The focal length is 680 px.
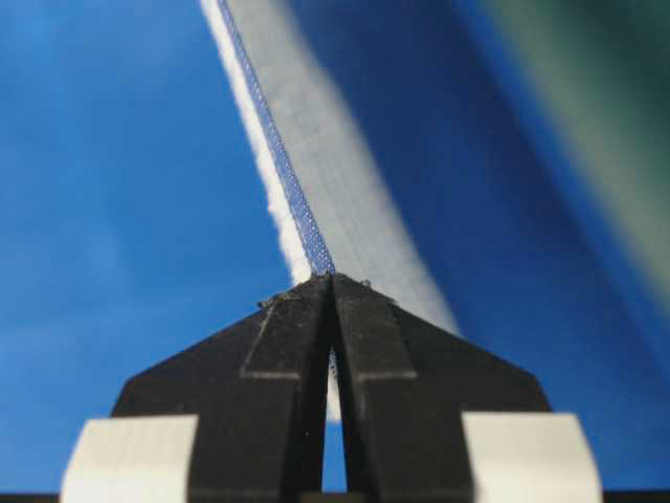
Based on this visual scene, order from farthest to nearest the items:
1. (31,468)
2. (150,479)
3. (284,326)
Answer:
(31,468) → (284,326) → (150,479)

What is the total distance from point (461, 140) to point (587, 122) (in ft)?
0.304

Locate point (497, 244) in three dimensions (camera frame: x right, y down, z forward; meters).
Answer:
(0.108, -0.011, 0.440)

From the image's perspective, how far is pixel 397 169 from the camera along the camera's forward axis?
17.93 inches

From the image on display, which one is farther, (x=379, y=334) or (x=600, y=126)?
(x=600, y=126)

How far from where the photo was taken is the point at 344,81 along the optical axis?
0.477 metres

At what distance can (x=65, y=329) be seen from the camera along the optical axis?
398mm

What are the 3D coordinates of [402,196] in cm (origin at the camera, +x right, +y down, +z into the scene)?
(4.7, -4.3, 44.8)

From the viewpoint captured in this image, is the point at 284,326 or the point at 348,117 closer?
the point at 284,326

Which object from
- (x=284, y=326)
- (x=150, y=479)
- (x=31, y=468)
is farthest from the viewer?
(x=31, y=468)

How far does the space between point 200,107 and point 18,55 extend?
130 millimetres

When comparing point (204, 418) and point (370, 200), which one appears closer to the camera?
point (204, 418)

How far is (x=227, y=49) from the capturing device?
475 millimetres

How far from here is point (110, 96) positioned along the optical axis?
0.456 m

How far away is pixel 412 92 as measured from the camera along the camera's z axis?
1.571 ft

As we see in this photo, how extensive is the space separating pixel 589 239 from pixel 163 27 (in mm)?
326

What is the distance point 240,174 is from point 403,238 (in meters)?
0.113

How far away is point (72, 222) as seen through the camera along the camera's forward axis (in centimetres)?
42.2

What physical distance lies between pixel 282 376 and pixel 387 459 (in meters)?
0.019

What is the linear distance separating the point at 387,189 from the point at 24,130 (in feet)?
0.787

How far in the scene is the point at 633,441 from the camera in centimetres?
39.8

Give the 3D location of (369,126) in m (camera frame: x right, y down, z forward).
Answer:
(0.026, -0.092, 0.466)

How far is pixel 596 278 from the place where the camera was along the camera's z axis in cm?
43.6
